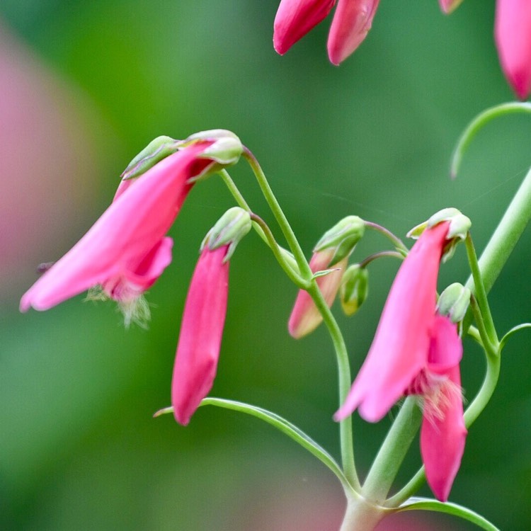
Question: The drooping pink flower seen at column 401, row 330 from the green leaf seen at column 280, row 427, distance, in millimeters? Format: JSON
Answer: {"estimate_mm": 36}

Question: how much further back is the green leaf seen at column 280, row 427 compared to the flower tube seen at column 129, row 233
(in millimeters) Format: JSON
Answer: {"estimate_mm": 21}

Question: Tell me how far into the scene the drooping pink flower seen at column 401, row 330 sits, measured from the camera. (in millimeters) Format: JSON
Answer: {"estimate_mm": 129}

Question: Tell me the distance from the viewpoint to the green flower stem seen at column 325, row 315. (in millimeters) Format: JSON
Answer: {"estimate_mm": 155}

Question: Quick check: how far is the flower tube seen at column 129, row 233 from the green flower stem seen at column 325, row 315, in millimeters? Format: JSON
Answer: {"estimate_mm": 29}

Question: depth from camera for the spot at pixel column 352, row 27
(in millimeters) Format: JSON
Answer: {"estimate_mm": 152}

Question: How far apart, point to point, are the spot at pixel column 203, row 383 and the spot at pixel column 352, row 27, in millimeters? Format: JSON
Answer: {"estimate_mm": 46}

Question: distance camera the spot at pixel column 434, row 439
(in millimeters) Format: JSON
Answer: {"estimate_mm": 139}

